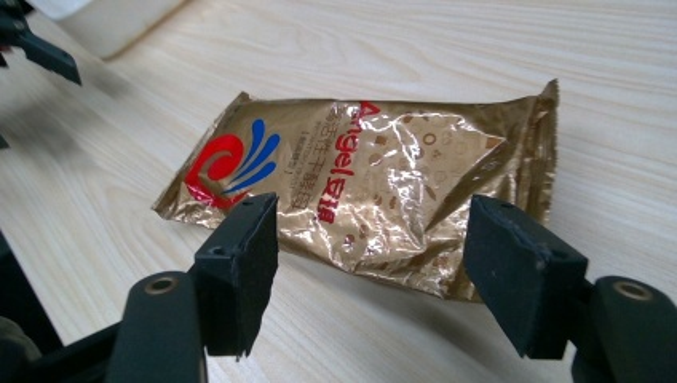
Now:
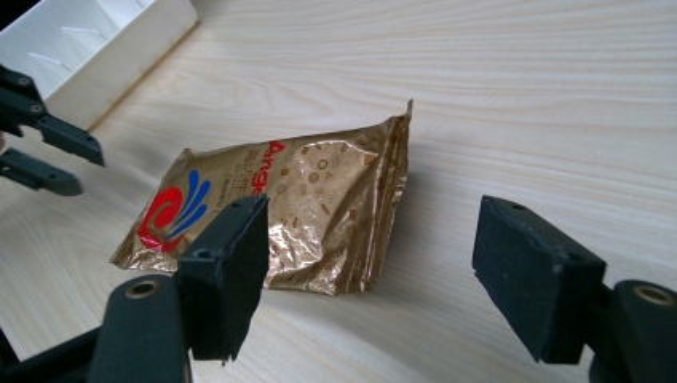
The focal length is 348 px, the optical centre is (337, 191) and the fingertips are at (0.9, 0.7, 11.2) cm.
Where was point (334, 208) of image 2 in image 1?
[442, 194]
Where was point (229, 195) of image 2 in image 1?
[305, 156]
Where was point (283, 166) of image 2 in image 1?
[378, 133]
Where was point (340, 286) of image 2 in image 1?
[454, 289]
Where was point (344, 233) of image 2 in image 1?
[457, 226]
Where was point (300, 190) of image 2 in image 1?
[400, 165]
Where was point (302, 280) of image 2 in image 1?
[401, 272]
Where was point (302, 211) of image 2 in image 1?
[402, 190]
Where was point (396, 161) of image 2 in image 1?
[534, 152]
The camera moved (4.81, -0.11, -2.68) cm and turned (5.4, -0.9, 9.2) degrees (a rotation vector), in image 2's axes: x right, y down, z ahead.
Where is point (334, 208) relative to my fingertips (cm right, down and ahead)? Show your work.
Same point in image 1: (442, 194)
Lens distortion: small
Without the rotation = (442, 194) rotated by (-5.4, 0.9, -9.2) degrees = (450, 209)
Disparity in x = 450 − 334 = 116 px
Pixels from centre = 450 − 337 = 113 px
Depth = (focal length × move right − pixels from centre × move ahead) ÷ disparity = (348 × 4.81 − 113 × (-2.68)) ÷ 116 = (1673.88 − (-302.84)) ÷ 116 = 1976.72 ÷ 116 = 17.0 cm
Right of the camera = (x − centre x) × depth ÷ focal length = (334 − 337) × 17.0 ÷ 348 = -0.1 cm
Down from the camera = (y − centre y) × depth ÷ focal length = (208 − 191) × 17.0 ÷ 348 = 0.8 cm
Offset = (right, down, depth) − fingertips = (-0.1, 0.8, 17.0) − (0.9, 0.7, 11.2) = (-1.0, 0.1, 5.8) cm
If I closed now, would that point be between the fingertips? no
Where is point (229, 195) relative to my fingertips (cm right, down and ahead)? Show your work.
Same point in image 1: (305, 156)
Lens distortion: small
Without the rotation = (305, 156) rotated by (-5.4, 0.9, -9.2) degrees = (308, 194)
Disparity in x = 308 − 229 = 79 px
Pixels from centre = 308 − 337 = -29 px
Depth = (focal length × move right − pixels from centre × move ahead) ÷ disparity = (348 × 4.81 − (-29) × (-2.68)) ÷ 79 = (1673.88 − 77.72) ÷ 79 = 1596.16 ÷ 79 = 20.2 cm
Right of the camera = (x − centre x) × depth ÷ focal length = (229 − 337) × 20.2 ÷ 348 = -6.3 cm
Down from the camera = (y − centre y) × depth ÷ focal length = (195 − 191) × 20.2 ÷ 348 = 0.2 cm
Offset = (right, down, depth) − fingertips = (-6.3, 0.2, 20.2) − (0.9, 0.7, 11.2) = (-7.2, -0.5, 9.0) cm
If I closed now, would that point be between the fingertips? no
